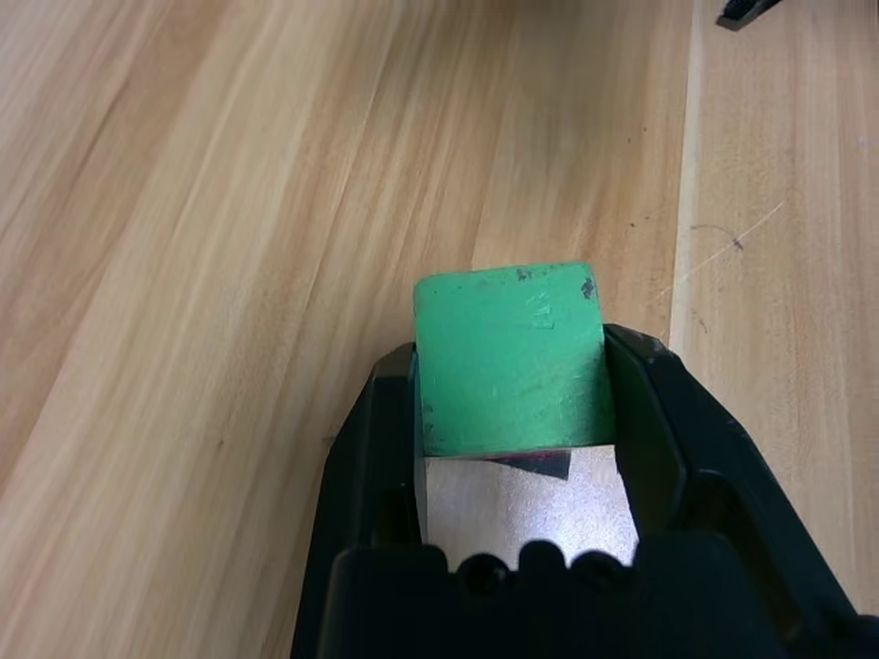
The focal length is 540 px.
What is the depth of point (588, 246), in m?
0.223
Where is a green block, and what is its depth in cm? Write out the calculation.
Location: (508, 337)
Endpoints: (504, 268), (521, 452)
Span in the image = sqrt((521 - 504)**2 + (452 - 268)**2) = 185 px
Physical span ~ 4.3 cm
Distance from the camera = focal length * physical span / span in the image = 540 * 4.3 / 185 = 12.6 cm
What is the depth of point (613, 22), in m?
0.259
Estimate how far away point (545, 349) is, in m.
0.122
